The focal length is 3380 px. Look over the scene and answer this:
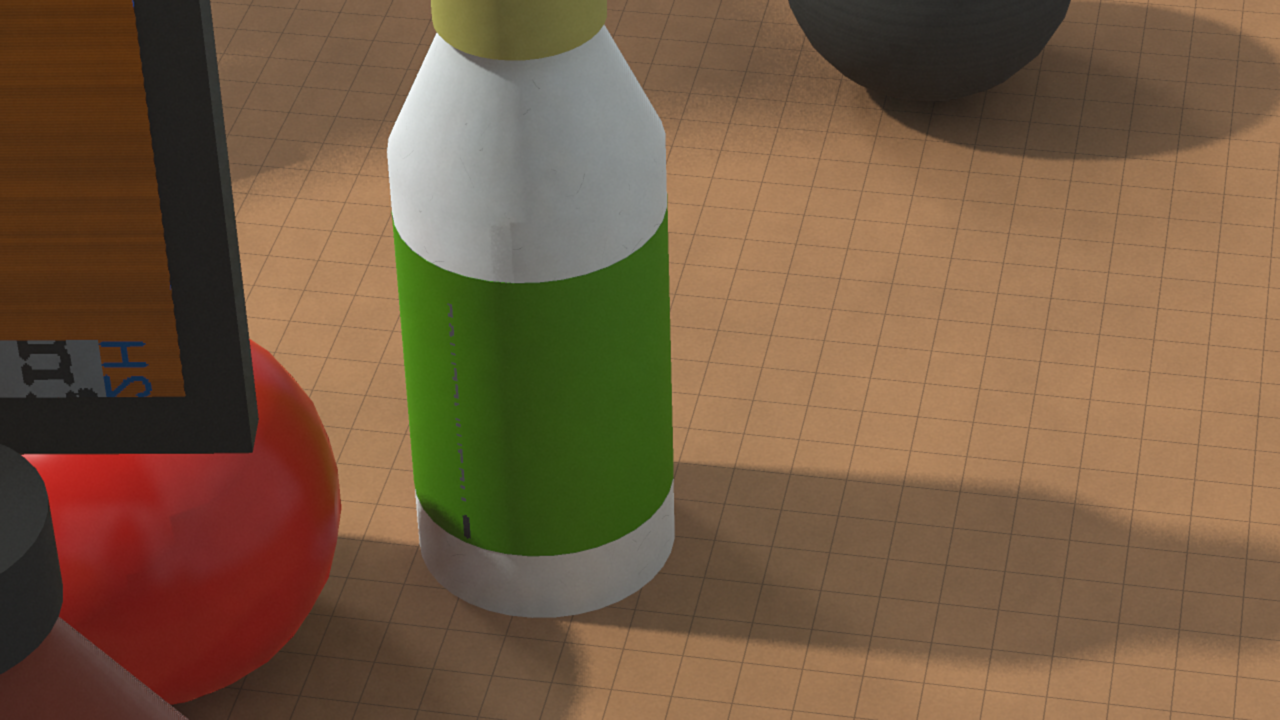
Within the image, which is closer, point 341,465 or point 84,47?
point 84,47

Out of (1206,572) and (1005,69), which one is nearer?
(1206,572)

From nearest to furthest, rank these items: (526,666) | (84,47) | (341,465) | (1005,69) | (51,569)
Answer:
(51,569), (84,47), (526,666), (341,465), (1005,69)

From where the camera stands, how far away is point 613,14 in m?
0.800

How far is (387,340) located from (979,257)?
0.416 feet

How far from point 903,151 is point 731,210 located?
0.044 metres

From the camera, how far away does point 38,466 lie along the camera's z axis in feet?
1.873

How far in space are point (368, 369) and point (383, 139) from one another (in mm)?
86

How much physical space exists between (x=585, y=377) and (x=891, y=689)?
0.080 meters

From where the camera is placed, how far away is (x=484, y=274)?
1.910 feet

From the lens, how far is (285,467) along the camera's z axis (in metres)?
0.583

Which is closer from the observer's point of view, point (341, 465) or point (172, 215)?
point (172, 215)

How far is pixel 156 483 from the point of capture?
22.41 inches

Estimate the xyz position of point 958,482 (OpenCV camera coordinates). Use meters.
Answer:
(0.062, 0.024, 0.657)

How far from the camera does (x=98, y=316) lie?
490 millimetres

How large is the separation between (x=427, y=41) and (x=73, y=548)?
0.252m

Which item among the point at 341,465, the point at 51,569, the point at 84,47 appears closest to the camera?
the point at 51,569

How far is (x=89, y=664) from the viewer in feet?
1.266

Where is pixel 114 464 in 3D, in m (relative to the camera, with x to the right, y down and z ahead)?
(-0.088, 0.018, 0.569)

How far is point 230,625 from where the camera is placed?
58.0 cm

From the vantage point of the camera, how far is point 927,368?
27.02 inches

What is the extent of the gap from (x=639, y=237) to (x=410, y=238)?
4.0 centimetres

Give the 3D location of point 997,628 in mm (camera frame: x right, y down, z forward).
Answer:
(66, 49, 623)
